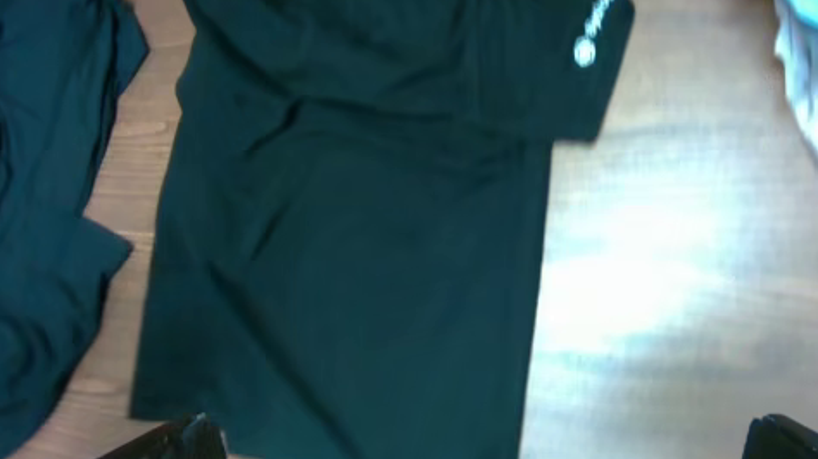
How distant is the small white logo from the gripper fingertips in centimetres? 44.1 cm.
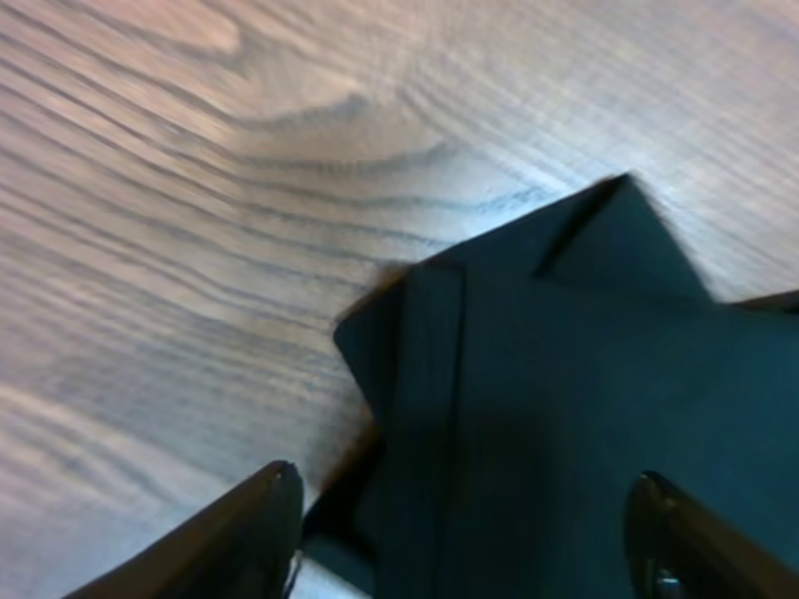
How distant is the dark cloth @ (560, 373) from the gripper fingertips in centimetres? 8.3 cm.
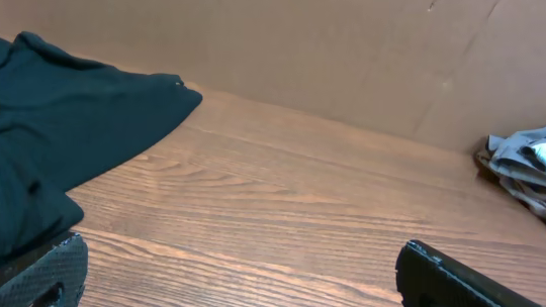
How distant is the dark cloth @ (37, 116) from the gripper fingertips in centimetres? 36.2 cm.
